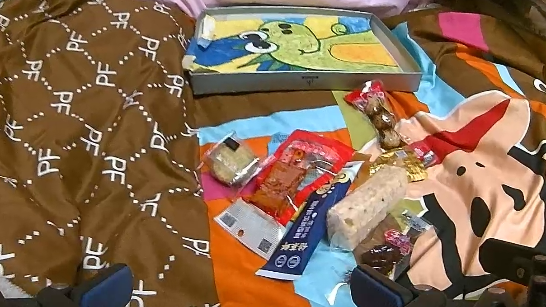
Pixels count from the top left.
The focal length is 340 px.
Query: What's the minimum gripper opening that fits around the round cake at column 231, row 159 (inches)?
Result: 2 in.
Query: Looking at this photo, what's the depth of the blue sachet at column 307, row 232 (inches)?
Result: 12 in.
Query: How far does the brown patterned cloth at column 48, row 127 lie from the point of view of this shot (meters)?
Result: 0.33 m.
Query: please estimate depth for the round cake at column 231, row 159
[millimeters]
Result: 365 mm.
